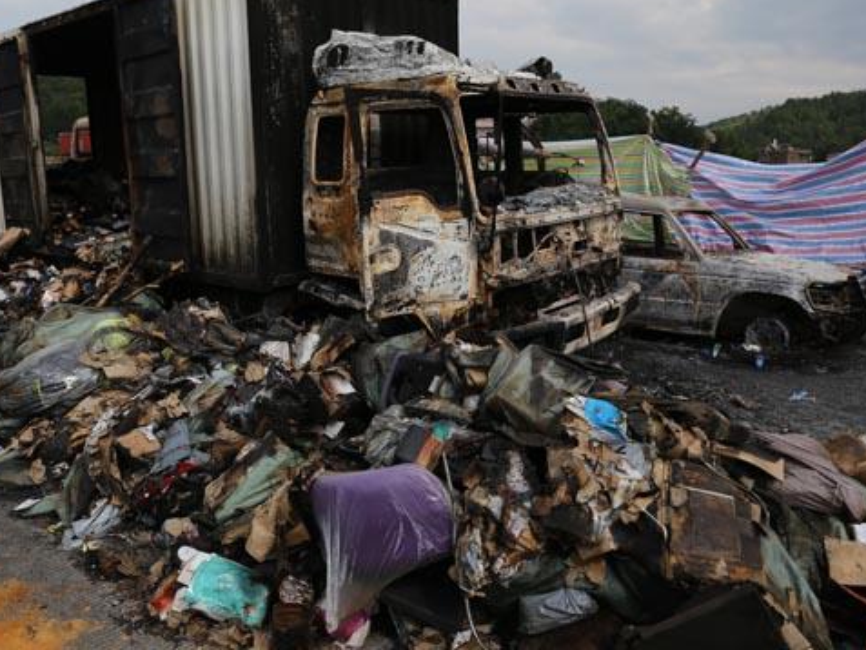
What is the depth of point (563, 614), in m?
2.619
